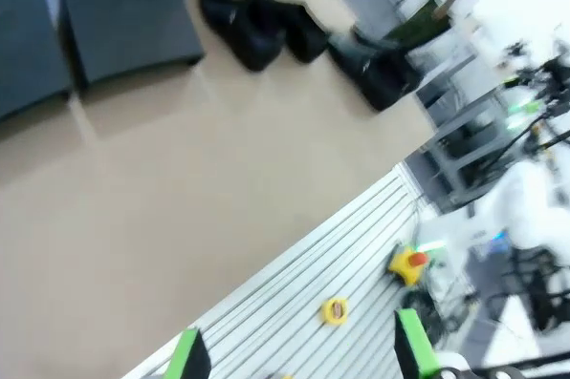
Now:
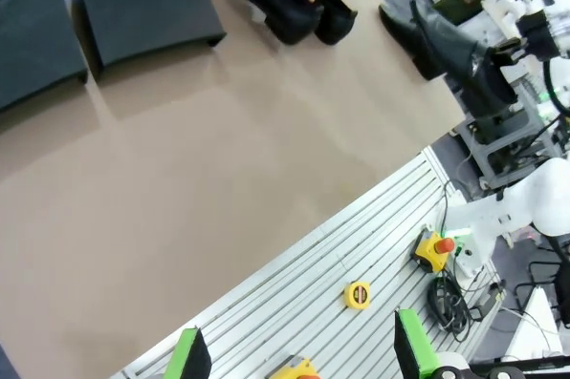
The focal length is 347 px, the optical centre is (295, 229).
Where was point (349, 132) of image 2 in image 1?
[324, 151]
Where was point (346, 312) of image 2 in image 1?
[324, 328]
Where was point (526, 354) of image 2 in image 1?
[503, 361]
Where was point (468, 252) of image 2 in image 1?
[441, 264]
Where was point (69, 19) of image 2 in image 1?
[55, 37]
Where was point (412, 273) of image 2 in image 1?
[387, 288]
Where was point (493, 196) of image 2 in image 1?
[465, 208]
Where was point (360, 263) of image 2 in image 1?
[336, 278]
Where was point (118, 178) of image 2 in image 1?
[99, 198]
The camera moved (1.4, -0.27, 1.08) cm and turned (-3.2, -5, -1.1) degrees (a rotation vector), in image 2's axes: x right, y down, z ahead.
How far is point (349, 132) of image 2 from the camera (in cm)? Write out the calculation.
Same point in image 1: (324, 151)
Lens distortion: small
With the camera's turn undone = (324, 151) rotated by (3.2, 5, 1.1) degrees = (357, 130)
Shift in x = 357 - 349 = 8 px, too small to triangulate
Estimated depth ≈ 67.1 cm
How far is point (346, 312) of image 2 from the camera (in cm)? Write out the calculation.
Same point in image 1: (324, 328)
Lens distortion: small
With the camera's turn undone = (324, 328) rotated by (3.2, 5, 1.1) degrees = (352, 309)
Shift in x = 352 - 346 = 6 px, too small to triangulate
Estimated depth ≈ 73.3 cm
